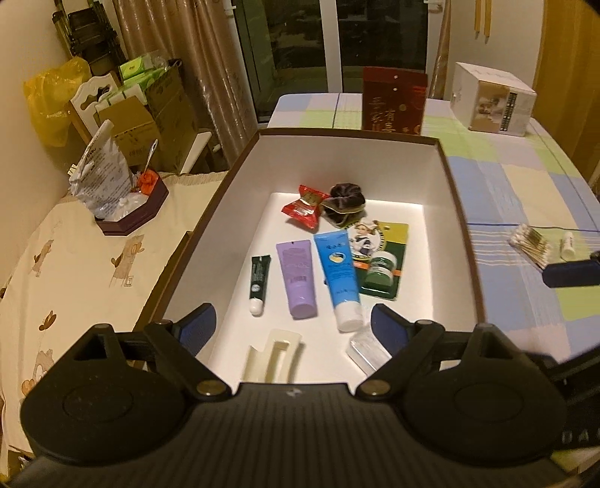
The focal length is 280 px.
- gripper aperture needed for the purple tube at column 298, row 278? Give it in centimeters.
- 3.3 centimeters
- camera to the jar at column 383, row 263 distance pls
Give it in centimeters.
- 30.6 centimeters or so.
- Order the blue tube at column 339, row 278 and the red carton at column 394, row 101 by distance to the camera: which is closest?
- The blue tube, it seems.
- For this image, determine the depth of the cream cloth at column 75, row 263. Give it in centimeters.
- Maybe 79.7 centimeters.
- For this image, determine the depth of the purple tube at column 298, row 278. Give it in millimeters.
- I'd say 310 millimeters.
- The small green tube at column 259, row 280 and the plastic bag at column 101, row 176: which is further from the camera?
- I think the plastic bag.
